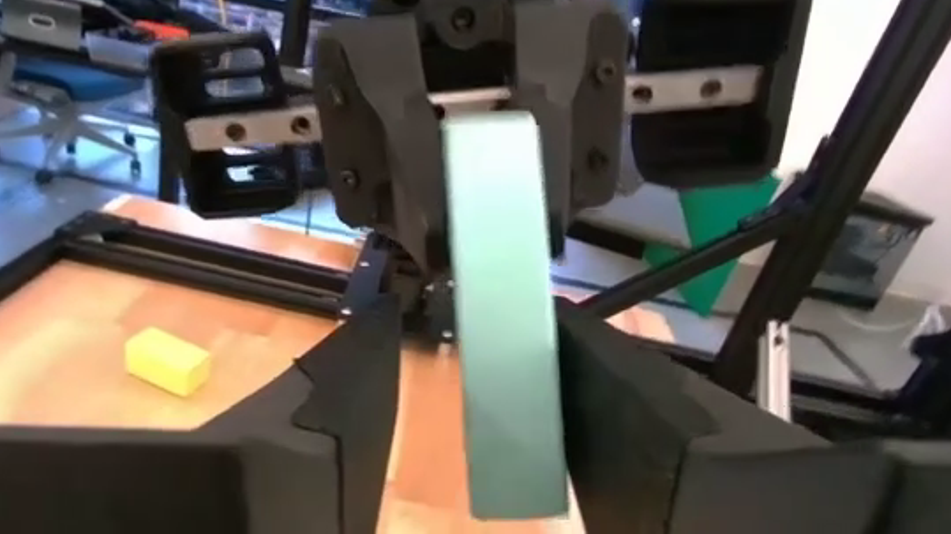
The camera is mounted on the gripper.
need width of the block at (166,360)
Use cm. ~3.9 cm.
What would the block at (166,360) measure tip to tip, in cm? ~7.3 cm.
